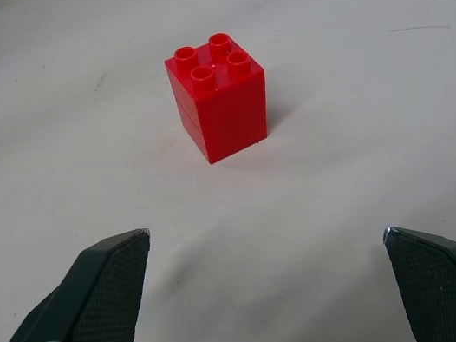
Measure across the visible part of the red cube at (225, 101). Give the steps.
Real size ~ 4.6 cm
Endpoints: (203, 45), (243, 148)
Size in pixels = sqrt((243 - 203)**2 + (148 - 45)**2) = 110 px
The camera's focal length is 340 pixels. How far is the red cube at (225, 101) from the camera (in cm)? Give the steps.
Depth = focal length * real size / size in pixels = 340 * 4.6 / 110 = 14.2 cm
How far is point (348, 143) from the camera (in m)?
0.15
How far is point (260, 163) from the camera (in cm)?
15.0
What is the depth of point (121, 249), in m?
0.08
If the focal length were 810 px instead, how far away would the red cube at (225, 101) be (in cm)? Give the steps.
Depth = focal length * real size / size in pixels = 810 * 4.6 / 110 = 33.9 cm
